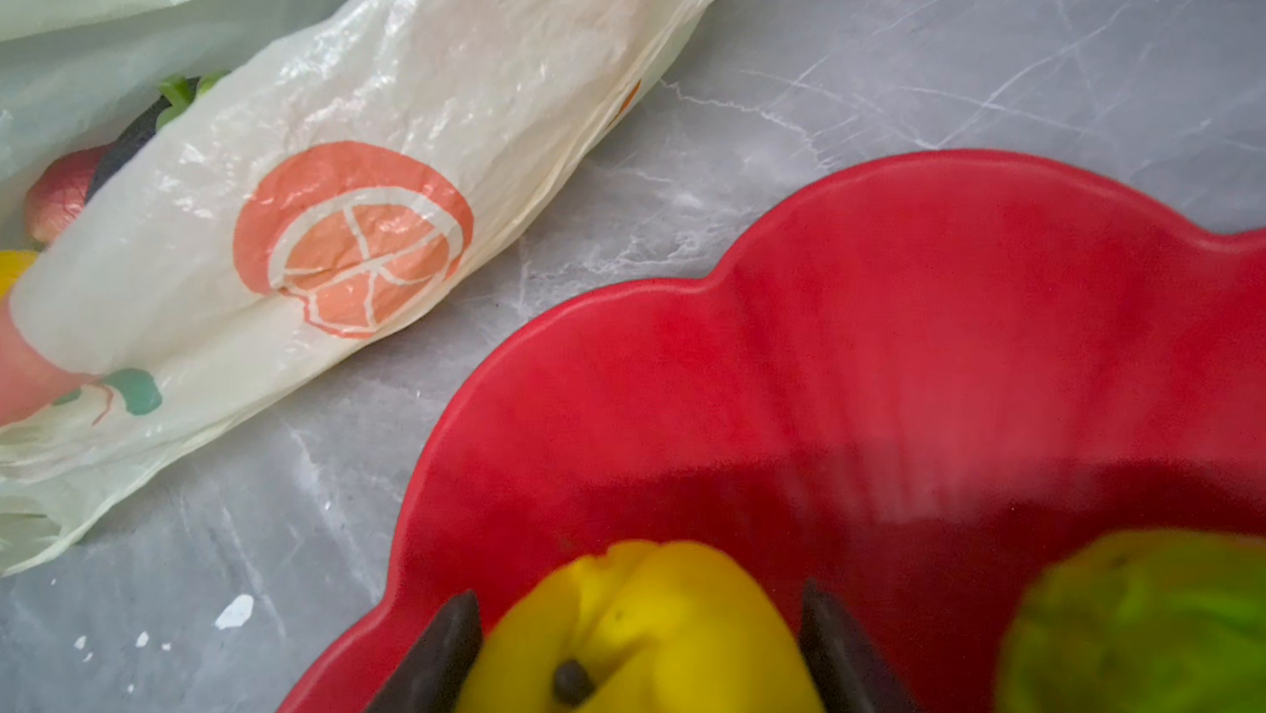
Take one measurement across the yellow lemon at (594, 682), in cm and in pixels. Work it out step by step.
Actual size: about 4.7 cm
Edges: (466, 682), (812, 682)
Size in the image = 812 - 466 = 346 px
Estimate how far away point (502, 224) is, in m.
0.15
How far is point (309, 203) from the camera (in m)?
0.12
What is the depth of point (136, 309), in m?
0.13
